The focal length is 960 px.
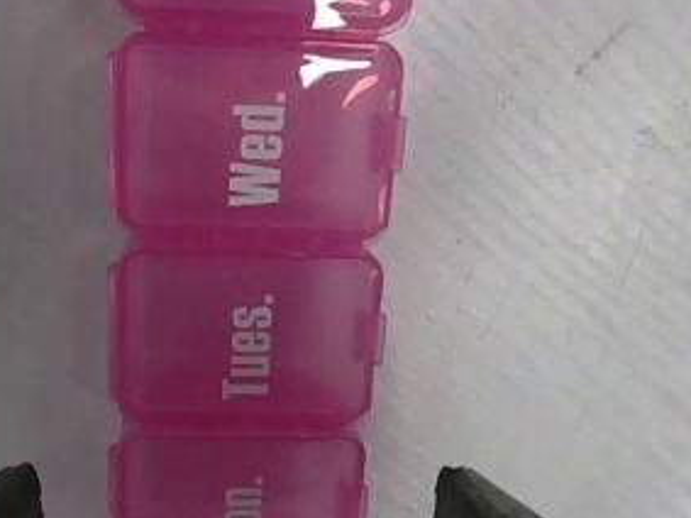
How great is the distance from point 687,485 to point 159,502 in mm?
100

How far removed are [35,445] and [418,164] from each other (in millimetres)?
81

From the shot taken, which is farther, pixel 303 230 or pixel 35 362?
pixel 35 362

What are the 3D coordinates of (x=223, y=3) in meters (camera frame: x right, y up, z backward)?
(-0.016, 0.032, -0.126)

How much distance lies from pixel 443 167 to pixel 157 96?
0.05m

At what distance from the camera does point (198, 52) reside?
127 millimetres

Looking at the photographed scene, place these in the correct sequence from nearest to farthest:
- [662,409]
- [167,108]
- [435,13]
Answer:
[167,108]
[435,13]
[662,409]

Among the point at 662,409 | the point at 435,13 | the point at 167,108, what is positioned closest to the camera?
the point at 167,108

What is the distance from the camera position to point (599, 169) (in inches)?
6.42

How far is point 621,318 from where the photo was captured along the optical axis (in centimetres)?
17.1

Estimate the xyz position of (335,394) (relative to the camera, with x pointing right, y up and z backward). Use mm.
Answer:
(-2, -20, -143)

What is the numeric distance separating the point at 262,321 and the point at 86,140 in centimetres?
4.1

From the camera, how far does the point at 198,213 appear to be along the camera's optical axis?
0.435ft

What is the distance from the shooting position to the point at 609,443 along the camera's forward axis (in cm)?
17.7

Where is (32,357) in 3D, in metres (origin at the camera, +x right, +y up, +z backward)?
(-0.053, -0.016, -0.157)

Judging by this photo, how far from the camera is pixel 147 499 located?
14.3 centimetres

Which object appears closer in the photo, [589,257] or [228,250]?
[228,250]

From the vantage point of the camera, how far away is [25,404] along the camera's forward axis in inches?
6.26

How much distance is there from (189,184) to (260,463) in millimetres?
44

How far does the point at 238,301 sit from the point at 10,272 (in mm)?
43

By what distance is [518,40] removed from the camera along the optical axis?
0.16 m

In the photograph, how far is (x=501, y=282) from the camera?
0.543 feet
